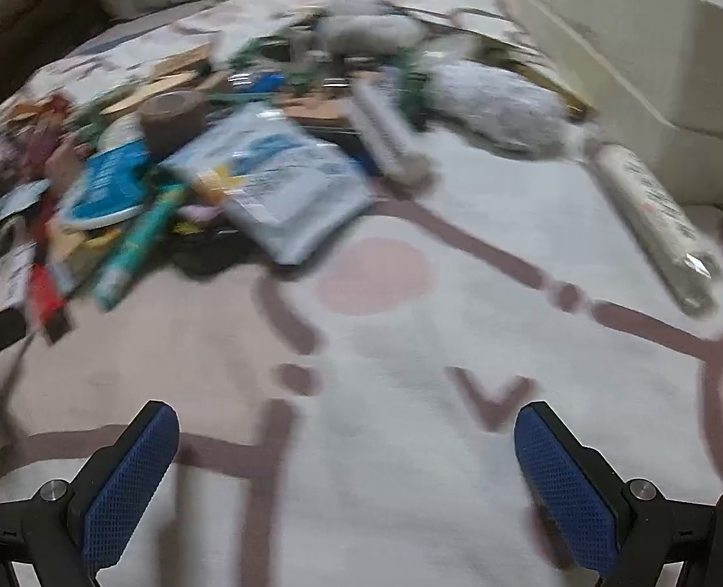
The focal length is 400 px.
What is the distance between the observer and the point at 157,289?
0.171m

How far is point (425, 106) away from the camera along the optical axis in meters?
0.210

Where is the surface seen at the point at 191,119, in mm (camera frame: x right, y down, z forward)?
(-86, -89, 175)

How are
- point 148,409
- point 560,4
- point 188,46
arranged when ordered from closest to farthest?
point 148,409 < point 560,4 < point 188,46

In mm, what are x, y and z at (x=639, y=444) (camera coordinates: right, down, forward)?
(90, 49, 98)

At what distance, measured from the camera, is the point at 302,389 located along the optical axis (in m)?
0.127

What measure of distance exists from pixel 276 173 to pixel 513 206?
109 mm

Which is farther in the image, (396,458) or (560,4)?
(560,4)

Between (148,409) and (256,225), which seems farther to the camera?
(256,225)

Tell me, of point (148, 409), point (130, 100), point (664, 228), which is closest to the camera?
point (148, 409)

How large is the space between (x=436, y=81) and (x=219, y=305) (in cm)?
16.8

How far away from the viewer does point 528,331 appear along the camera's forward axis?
13.0cm

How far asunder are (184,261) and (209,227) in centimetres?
2.2

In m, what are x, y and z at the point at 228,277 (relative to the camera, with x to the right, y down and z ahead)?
(-0.059, -0.007, 0.170)

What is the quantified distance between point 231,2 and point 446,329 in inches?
20.60

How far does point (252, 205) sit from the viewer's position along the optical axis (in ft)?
0.528

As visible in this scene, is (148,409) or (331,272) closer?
(148,409)

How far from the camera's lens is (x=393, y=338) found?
13.5 cm

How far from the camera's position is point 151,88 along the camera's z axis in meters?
0.283

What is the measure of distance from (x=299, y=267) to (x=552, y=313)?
0.337ft

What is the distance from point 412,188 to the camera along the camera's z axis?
0.185m

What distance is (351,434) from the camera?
0.116 meters

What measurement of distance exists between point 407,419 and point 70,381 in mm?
146
